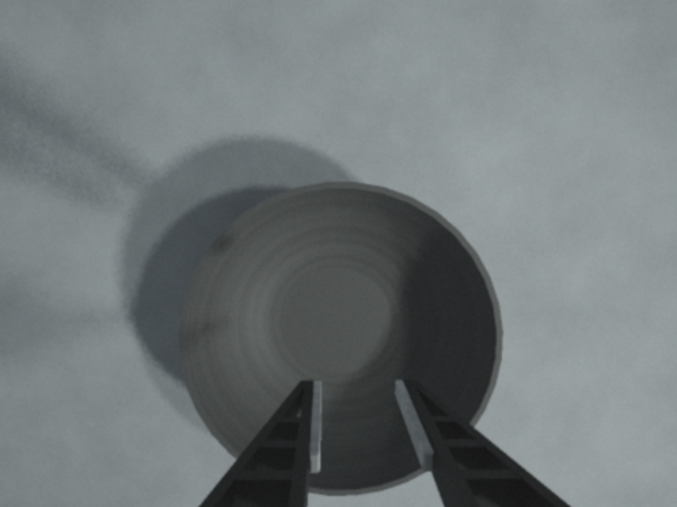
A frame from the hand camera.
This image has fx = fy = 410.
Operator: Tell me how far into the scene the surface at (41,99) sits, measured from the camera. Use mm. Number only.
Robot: 221
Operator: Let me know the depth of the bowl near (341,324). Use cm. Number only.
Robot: 23.6
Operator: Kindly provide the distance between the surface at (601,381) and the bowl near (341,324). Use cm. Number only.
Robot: 16.0
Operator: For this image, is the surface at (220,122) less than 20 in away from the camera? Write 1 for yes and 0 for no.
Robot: 1
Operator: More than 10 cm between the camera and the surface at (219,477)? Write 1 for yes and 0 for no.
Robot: 1
